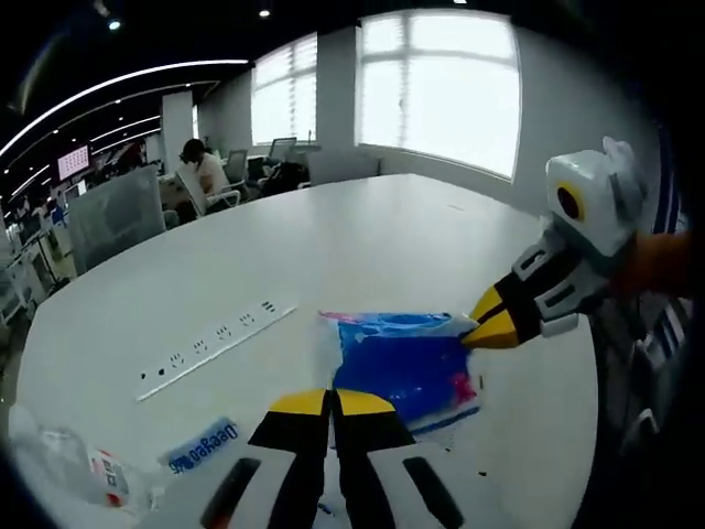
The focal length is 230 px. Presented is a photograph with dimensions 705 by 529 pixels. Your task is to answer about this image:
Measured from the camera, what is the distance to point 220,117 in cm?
431.5

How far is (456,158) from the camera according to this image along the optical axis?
184.3cm

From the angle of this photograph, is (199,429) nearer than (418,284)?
Yes

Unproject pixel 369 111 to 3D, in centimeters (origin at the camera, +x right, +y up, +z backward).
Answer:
(35.1, 203.1, -230.0)

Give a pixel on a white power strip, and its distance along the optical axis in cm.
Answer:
(215,347), 29.3 cm

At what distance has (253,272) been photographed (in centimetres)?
45.1

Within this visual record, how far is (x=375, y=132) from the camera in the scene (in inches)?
93.90

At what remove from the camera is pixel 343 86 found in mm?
2275

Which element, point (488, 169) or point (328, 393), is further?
point (488, 169)

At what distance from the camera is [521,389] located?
0.764 ft

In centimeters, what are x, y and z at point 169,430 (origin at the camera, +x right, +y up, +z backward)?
(-20.4, -17.9, -17.8)

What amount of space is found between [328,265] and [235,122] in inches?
219.28

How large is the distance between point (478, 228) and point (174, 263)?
952 millimetres

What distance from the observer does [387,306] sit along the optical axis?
0.380 m

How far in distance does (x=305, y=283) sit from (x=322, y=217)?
0.343 meters

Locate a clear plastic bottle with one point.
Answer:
(61, 474)

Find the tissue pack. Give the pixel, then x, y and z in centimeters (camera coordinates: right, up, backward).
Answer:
(402, 369), at (4.0, -5.8, -14.0)

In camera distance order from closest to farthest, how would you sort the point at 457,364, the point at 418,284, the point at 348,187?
the point at 457,364
the point at 418,284
the point at 348,187

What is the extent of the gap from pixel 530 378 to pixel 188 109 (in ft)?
22.072

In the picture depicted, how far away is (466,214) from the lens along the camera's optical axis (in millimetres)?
854
